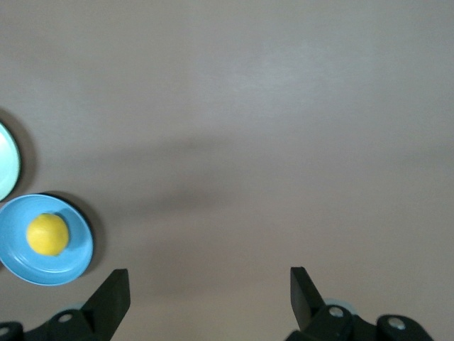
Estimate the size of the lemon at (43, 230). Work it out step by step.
Real span ≈ 7.8 cm
Opposite edges: (33, 220), (62, 249)
Span in the image = √((62 - 33)² + (249 - 220)²) = 41 px
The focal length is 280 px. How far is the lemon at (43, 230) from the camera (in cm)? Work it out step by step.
Distance from the camera = focal length · real span / span in the image = 280 · 7.8 / 41 = 53.3 cm
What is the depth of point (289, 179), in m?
0.53
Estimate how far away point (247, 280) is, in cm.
57.7
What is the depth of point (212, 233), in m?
0.56
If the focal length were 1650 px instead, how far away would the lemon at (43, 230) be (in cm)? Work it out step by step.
Distance from the camera = focal length · real span / span in the image = 1650 · 7.8 / 41 = 313.9 cm
